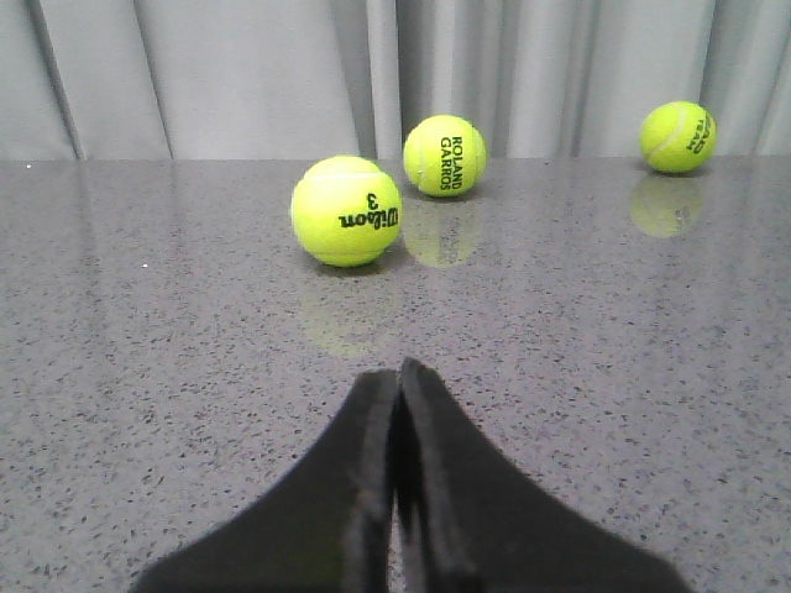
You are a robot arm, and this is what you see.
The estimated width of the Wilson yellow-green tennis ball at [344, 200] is 0.07 metres.
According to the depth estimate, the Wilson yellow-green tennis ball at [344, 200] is 0.35 metres from the camera.
